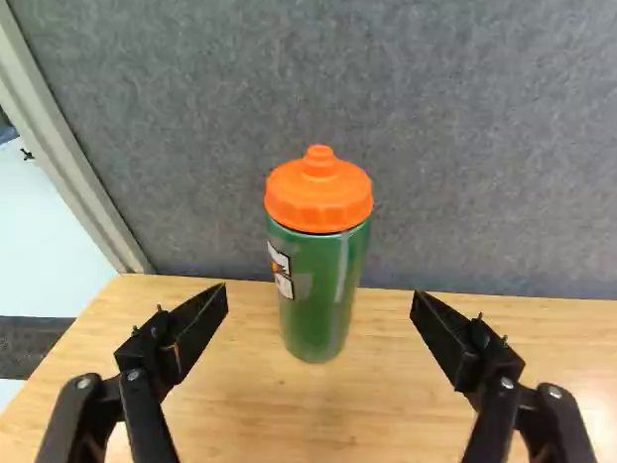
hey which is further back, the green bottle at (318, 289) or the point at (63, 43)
Probably the point at (63, 43).
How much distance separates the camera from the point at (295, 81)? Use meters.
0.207 metres or so.
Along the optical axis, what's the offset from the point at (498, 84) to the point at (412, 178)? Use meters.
It's 0.059 metres deeper.
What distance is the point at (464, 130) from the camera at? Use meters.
The depth is 0.218 metres.
